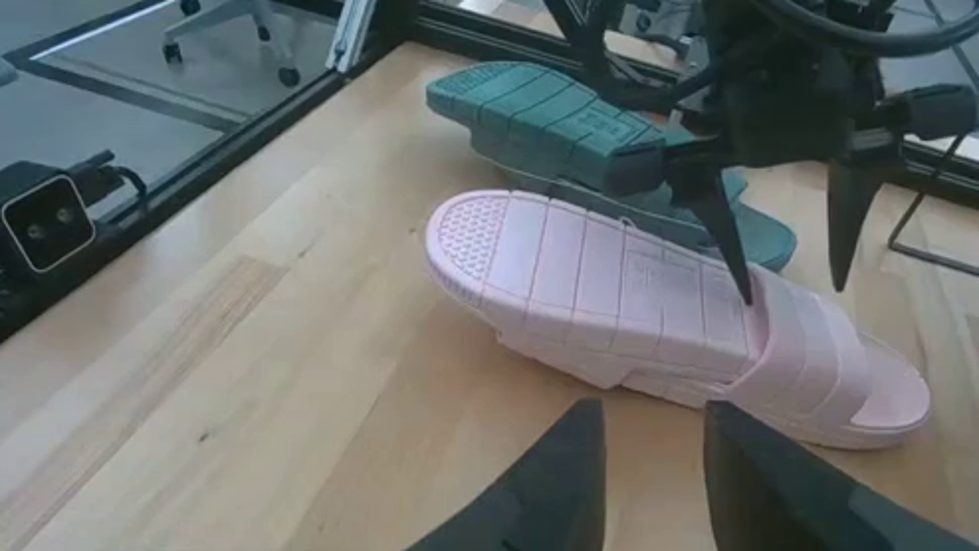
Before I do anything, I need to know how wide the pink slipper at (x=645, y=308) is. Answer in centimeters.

It measures about 9.2 centimeters.

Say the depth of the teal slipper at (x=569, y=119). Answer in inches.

Estimated at 19.2 inches.

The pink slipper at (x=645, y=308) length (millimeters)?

It's about 317 millimeters long.

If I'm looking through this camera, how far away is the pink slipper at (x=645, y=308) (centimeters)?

Roughly 35.6 centimeters from the viewpoint.

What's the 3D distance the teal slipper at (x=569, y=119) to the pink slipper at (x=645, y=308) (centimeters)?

Estimated: 20.3 centimeters.

